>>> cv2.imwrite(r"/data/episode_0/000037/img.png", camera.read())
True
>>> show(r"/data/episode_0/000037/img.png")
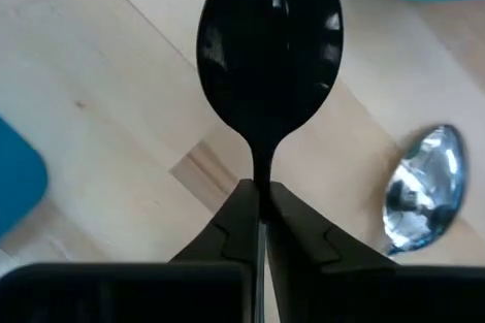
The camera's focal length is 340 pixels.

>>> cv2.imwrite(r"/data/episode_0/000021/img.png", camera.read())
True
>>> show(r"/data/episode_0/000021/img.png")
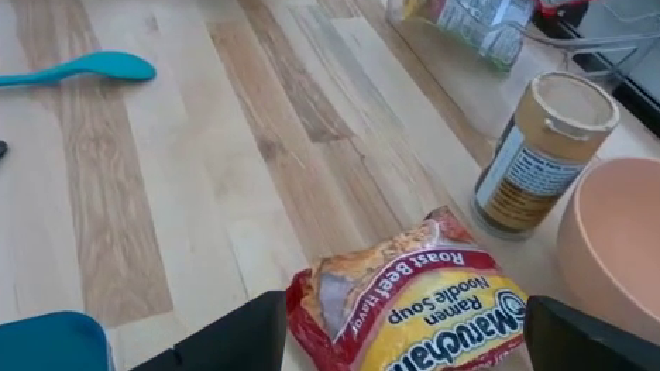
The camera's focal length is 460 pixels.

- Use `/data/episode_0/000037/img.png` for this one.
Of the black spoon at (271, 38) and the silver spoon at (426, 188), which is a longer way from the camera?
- The silver spoon.
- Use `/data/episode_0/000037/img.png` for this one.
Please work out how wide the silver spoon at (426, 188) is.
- 3.6 centimetres.
